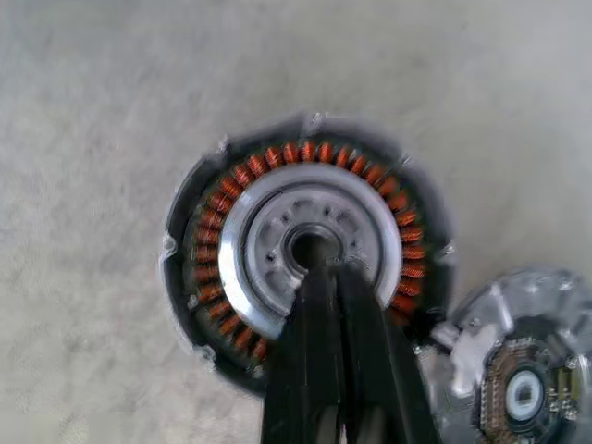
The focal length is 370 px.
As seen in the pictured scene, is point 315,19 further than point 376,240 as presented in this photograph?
Yes

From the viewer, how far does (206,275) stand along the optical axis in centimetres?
11.6

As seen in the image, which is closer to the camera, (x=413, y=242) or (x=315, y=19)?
(x=413, y=242)

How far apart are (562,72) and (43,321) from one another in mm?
248

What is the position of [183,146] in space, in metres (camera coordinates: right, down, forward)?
(-0.043, -0.029, 0.147)

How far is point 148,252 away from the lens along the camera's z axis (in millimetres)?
137

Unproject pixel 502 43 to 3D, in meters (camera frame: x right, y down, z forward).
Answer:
(0.102, -0.085, 0.175)

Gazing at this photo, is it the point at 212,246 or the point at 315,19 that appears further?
the point at 315,19

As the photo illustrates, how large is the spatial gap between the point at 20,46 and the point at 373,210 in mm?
155

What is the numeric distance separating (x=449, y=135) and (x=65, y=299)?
16.7 cm

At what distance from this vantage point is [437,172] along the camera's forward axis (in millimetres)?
157

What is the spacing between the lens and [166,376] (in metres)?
0.129

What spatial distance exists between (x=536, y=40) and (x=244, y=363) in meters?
0.199

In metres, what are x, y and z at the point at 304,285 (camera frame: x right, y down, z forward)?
(0.003, 0.015, 0.083)

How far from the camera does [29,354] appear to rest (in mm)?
125

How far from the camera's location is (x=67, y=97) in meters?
0.146

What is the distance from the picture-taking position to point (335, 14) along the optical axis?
168 millimetres

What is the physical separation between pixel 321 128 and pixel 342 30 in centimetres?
6.9

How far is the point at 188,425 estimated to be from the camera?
12.6 centimetres

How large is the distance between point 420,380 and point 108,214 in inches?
4.80

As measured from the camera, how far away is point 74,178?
0.458ft
